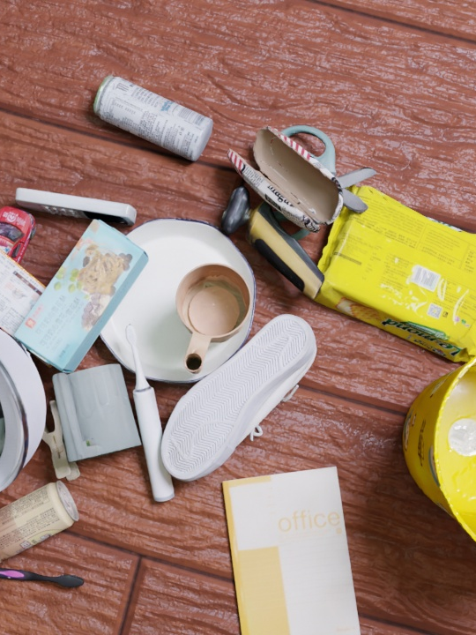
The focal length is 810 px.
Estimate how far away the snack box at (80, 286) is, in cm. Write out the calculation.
Edge pixels: (124, 234), (40, 358)
True size parallel to the image plane ≈ 17.9 cm
Size in pixels = √((124 - 40)² + (358 - 234)²) = 150 px
Depth = focal length × true size / size in pixels = 810 × 17.9 / 150 = 96.7 cm
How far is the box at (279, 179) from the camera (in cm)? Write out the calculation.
Edge pixels: (227, 150), (320, 228)
True size parallel to the image plane ≈ 14.5 cm
Size in pixels = √((320 - 227)² + (228 - 150)²) = 121 px
Depth = focal length × true size / size in pixels = 810 × 14.5 / 121 = 97.1 cm
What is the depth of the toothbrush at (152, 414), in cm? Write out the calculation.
Edge pixels: (129, 325), (165, 501)
True size parallel to the image plane ≈ 21.7 cm
Size in pixels = √((165 - 129)² + (501 - 325)²) = 180 px
Depth = focal length × true size / size in pixels = 810 × 21.7 / 180 = 97.7 cm
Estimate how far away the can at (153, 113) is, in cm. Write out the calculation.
Edge pixels: (96, 92), (207, 142)
True size parallel to the image plane ≈ 15.6 cm
Size in pixels = √((207 - 96)² + (142 - 92)²) = 122 px
Depth = focal length × true size / size in pixels = 810 × 15.6 / 122 = 103.6 cm
